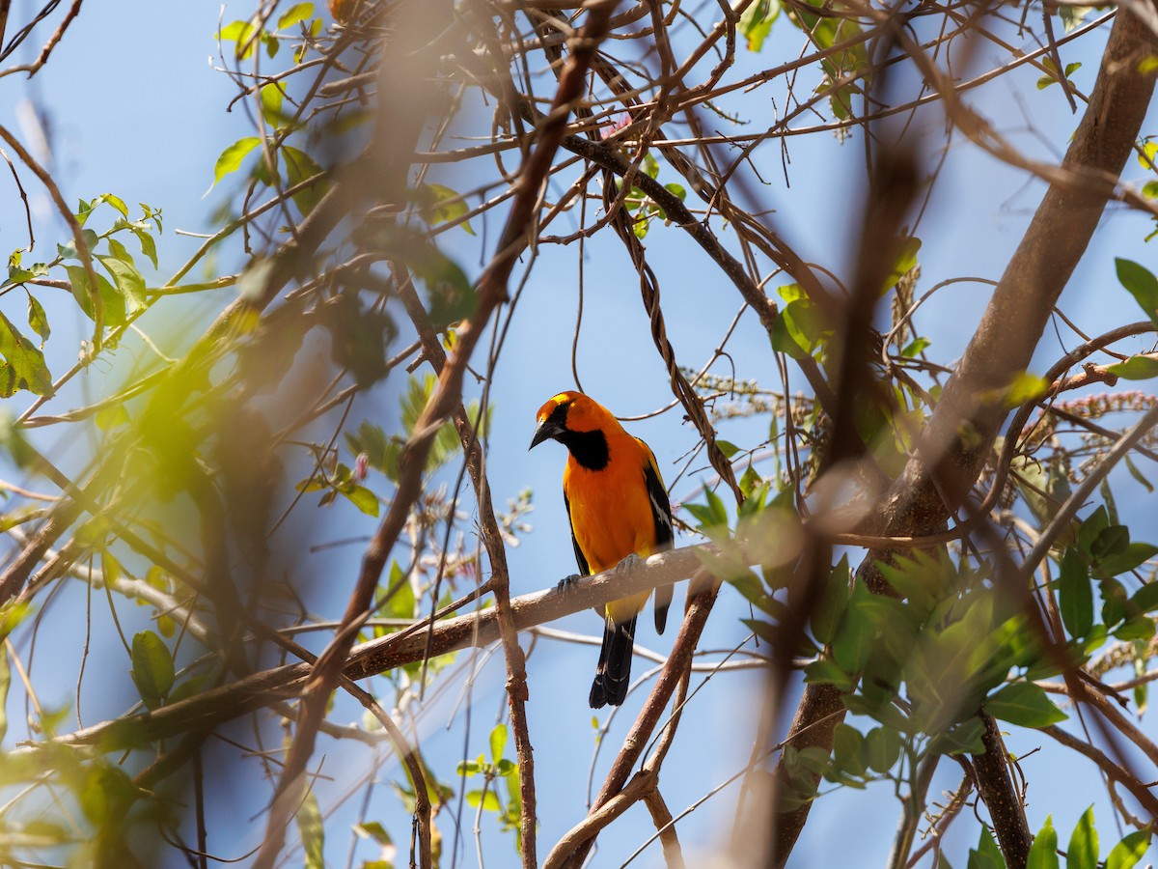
Q: What's the grasp width for the oriole?
1: 28 mm
2: 60 mm
3: 130 mm
4: 283 mm
A: 2
Q: Distance of the oriole from the lens?
1: 1599 mm
2: 5097 mm
3: 2855 mm
4: 896 mm
A: 4
